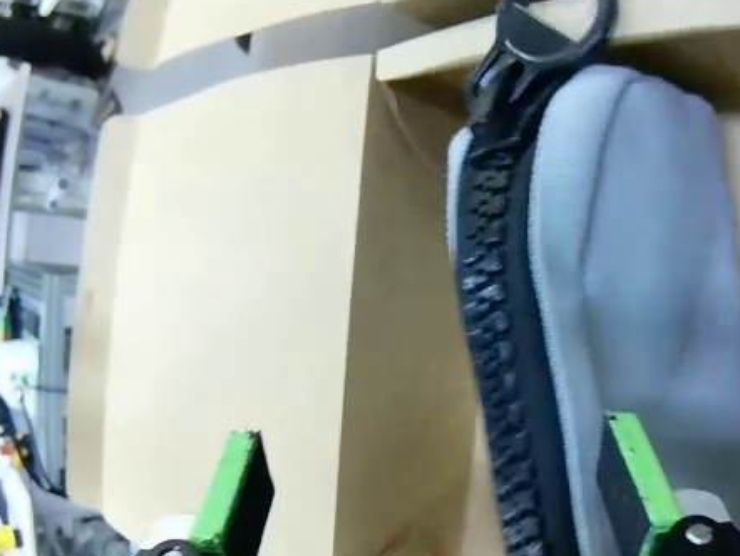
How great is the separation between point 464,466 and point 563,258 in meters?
0.15

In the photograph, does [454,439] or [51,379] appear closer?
[454,439]

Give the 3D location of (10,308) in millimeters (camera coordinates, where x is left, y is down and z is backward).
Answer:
(1198, 99, -1797)

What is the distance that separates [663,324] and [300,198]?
14.8cm

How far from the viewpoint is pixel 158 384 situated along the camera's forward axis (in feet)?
0.98

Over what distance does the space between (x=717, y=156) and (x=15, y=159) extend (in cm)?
160.7

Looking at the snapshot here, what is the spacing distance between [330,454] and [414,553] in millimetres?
70

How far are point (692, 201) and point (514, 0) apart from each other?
0.277ft

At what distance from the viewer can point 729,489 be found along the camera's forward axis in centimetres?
17.2

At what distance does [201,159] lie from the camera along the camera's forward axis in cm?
29.0

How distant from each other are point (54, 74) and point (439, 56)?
3.77 meters

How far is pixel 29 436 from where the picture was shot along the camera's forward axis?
151.6 cm

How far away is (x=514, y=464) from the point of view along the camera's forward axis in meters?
0.16

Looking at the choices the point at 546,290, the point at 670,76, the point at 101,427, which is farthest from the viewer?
the point at 101,427

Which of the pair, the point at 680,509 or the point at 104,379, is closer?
the point at 680,509

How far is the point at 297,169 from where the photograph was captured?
249 millimetres

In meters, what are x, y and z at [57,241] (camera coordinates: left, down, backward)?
(1.210, -0.141, -2.159)

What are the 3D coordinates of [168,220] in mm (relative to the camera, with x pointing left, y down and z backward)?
(104, -30, -304)

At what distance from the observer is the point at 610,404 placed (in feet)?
0.53

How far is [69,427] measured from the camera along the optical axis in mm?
337

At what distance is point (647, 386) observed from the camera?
0.17 m

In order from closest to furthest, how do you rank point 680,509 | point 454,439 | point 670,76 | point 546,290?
point 680,509 → point 546,290 → point 670,76 → point 454,439

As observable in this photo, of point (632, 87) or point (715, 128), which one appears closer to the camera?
point (632, 87)
